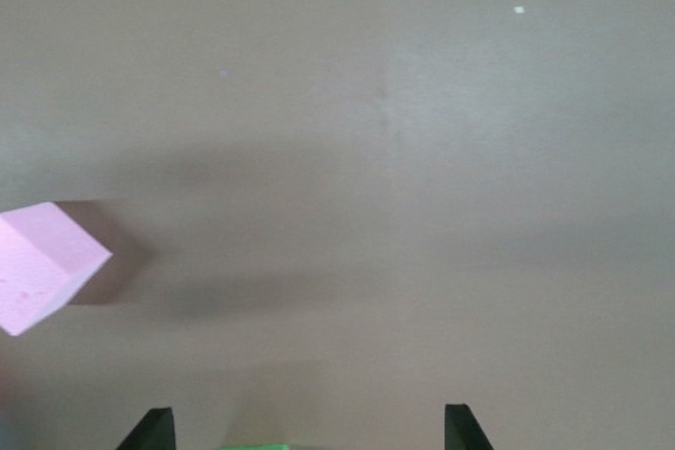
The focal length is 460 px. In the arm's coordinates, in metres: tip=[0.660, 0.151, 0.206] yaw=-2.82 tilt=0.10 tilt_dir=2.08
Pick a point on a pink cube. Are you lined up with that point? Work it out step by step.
Pink cube: pixel (31, 257)
Spot straight below the gripper: (318, 265)
Offset right in the image: about -0.185 m
Offset up in the image: about 0.026 m
Image right, in the arm's axes = (cos(yaw), sin(yaw)) = (cos(-2.82), sin(-2.82)) = (-0.949, -0.316)
Image up, in the arm's axes = (-sin(yaw), cos(yaw)) = (0.316, -0.949)
Move = offset right * image right + offset up * image up = -0.185 * (-0.949, -0.316) + 0.026 * (0.316, -0.949) = (0.184, 0.034) m
Goal = tip + move = (0.660, 0.151) + (0.184, 0.034) = (0.844, 0.185) m
Length of the move = sqrt(0.184^2 + 0.034^2) = 0.187 m
Lined up (within 0.02 m)? 0.187 >= 0.02, so no
